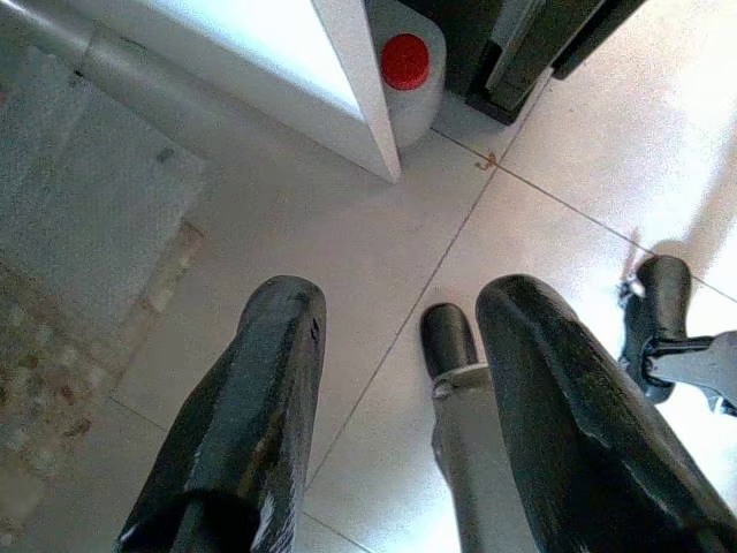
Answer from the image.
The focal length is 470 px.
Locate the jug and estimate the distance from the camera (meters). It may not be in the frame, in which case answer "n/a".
(403,62), 0.39 m

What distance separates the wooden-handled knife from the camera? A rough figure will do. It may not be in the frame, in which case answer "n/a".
n/a

